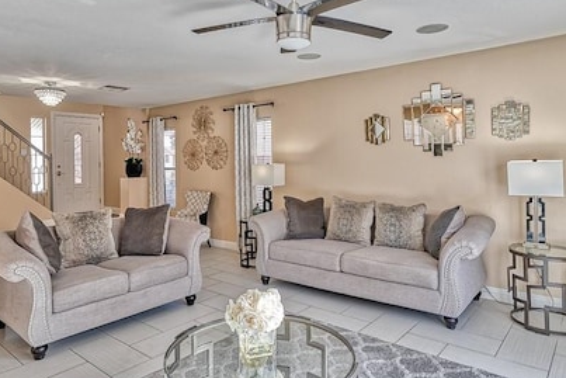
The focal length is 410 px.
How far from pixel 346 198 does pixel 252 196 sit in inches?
61.6

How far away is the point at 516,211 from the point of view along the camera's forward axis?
4.21m

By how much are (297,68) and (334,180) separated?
5.05 feet

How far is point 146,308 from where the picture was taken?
3659 mm

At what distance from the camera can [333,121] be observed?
5436mm

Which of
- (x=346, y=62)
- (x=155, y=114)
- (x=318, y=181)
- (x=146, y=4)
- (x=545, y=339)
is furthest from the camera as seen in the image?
(x=155, y=114)

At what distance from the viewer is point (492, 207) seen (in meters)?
4.34

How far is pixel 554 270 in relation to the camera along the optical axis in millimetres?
4073

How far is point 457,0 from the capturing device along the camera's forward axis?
9.61ft

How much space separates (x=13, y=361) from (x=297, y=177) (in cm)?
389

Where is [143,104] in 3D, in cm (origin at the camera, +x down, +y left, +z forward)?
(-159, 262, 747)

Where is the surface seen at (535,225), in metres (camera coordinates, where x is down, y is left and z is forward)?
(0.32, -2.25, 3.89)

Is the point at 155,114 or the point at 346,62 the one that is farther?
the point at 155,114

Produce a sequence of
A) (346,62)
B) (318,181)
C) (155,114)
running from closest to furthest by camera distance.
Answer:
(346,62) → (318,181) → (155,114)

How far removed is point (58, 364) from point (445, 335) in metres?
3.00

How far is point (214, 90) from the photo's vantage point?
620 centimetres

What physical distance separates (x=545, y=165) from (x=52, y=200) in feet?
24.6

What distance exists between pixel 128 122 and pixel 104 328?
5.16 metres

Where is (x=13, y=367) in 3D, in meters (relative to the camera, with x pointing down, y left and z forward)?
(1.26, 1.92, 2.85)

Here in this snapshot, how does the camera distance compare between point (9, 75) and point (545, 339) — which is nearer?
point (545, 339)

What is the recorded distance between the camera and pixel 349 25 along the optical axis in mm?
2476

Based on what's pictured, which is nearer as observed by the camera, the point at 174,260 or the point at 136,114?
the point at 174,260

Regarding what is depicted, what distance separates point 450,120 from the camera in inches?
178
